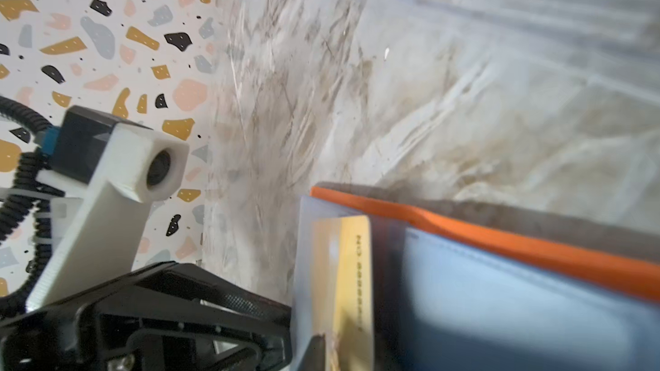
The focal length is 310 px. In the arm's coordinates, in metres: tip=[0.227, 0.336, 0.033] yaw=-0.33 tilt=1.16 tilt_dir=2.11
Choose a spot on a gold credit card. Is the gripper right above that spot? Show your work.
Gold credit card: at (348, 274)
Going straight down, the gripper lands at: (346, 350)
Error right in the picture ≈ 0.004 m
Error up in the picture ≈ 0.022 m
Picture right, in the arm's axes = (cos(yaw), sin(yaw)) = (cos(-0.33), sin(-0.33)) = (0.946, -0.324)
Picture up, in the arm's axes = (-sin(yaw), cos(yaw)) = (0.324, 0.946)
Move = error right × picture right + error up × picture up = 0.004 × (0.946, -0.324) + 0.022 × (0.324, 0.946) = (0.011, 0.020) m
Target = tip + move = (0.227, 0.336) + (0.011, 0.020) = (0.238, 0.356) m
Distance to move = √(0.011² + 0.020²) = 0.023 m
Lined up (within 0.02 m)? 0.023 ≥ 0.02, so no
